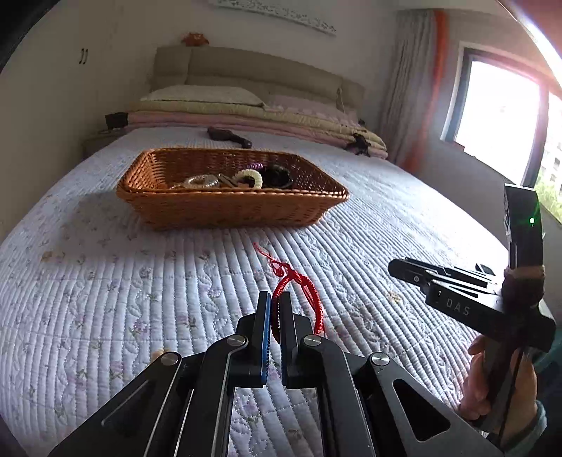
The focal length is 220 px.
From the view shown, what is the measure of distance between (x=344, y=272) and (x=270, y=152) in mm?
254

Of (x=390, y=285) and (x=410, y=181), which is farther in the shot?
(x=410, y=181)

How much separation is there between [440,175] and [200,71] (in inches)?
85.25

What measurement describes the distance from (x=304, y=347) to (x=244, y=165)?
1.125 feet

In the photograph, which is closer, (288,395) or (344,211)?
(288,395)

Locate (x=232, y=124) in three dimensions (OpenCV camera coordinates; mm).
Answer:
(-235, -607, 1012)

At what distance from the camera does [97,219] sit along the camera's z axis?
219mm

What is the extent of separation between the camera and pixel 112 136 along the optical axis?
3.618 ft

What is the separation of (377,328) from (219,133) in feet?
2.620

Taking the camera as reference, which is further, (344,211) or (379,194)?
(379,194)

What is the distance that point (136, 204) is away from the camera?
0.184m

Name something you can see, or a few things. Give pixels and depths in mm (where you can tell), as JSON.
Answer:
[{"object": "pale beaded bracelet", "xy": [251, 176]}, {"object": "quilt", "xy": [141, 281], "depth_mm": 168}, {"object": "red cord bracelet", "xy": [306, 287]}, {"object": "basket", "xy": [225, 207], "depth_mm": 227}]

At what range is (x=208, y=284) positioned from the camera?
0.187 metres

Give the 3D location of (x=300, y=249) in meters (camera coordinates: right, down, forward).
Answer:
(0.028, 0.010, 0.256)

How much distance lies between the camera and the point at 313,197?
9.51 inches

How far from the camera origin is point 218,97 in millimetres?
973

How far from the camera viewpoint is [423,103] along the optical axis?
140.2 cm

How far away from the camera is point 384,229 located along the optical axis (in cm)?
35.9
